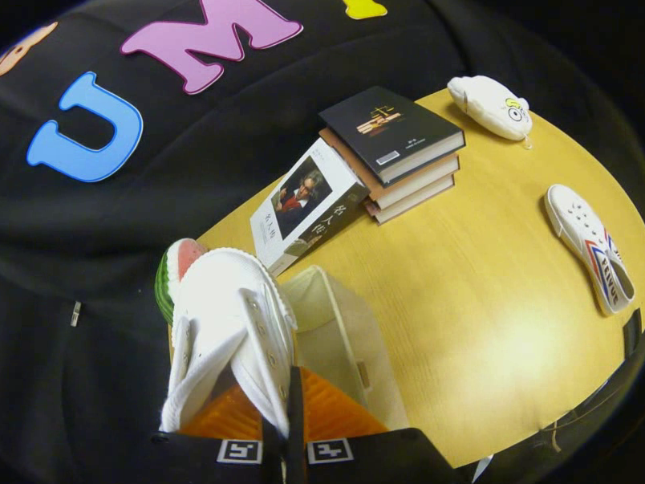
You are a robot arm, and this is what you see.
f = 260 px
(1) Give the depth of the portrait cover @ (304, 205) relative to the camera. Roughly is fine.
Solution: 46 cm
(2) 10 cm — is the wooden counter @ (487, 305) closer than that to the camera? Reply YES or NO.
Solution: NO
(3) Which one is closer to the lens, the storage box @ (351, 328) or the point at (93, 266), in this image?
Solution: The storage box @ (351, 328)
